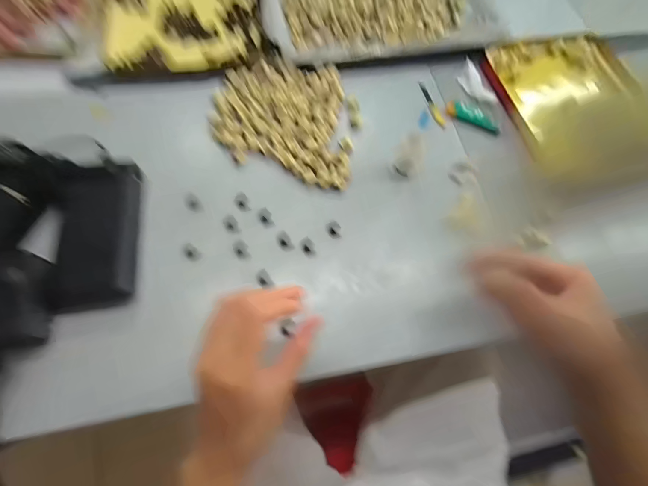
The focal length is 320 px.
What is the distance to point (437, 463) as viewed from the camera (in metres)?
0.396

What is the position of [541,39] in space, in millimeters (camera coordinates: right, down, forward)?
(331, -308, 505)

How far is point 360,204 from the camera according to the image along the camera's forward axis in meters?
0.374

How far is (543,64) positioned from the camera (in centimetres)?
50.8

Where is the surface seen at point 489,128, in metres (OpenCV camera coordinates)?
(0.218, -0.151, 0.434)

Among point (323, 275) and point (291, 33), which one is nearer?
point (323, 275)

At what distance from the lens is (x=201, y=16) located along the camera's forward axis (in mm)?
473

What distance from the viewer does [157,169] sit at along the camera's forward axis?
0.370m

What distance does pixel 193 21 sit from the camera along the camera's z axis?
18.47 inches

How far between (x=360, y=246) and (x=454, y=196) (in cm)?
13.2

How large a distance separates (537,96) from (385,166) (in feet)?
0.812

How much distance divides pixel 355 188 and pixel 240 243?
148 mm

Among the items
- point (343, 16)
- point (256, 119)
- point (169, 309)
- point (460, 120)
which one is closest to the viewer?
point (169, 309)

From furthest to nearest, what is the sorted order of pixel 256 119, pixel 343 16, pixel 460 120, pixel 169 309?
1. pixel 343 16
2. pixel 460 120
3. pixel 256 119
4. pixel 169 309

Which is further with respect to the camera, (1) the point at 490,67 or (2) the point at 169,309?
(1) the point at 490,67

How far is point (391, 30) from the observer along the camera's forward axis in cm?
48.7

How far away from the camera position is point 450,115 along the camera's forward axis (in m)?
0.443

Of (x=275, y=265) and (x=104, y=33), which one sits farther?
(x=104, y=33)

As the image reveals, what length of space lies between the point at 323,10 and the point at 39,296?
51.7 cm

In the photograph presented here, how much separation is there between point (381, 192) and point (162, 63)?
35.2 centimetres

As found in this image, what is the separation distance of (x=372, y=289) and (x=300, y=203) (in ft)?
0.416

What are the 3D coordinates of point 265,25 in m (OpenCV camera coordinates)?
(-0.082, -0.301, 0.453)

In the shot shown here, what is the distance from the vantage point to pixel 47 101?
1.442 feet
